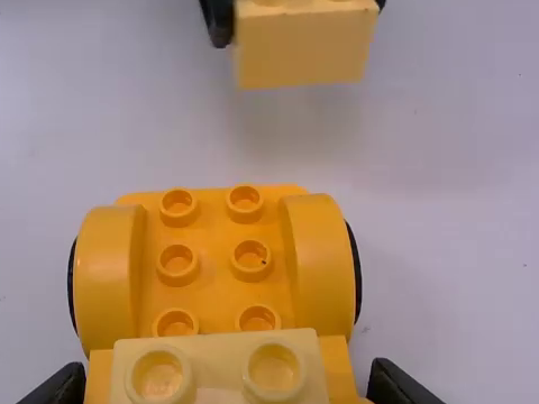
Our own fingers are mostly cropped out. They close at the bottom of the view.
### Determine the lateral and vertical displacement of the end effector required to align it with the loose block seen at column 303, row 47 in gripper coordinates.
1.7 centimetres to the right, then 6.6 centimetres up.

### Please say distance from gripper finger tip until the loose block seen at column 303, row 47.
~7.8 centimetres.

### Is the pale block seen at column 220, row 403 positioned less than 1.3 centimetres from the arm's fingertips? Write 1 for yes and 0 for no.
0

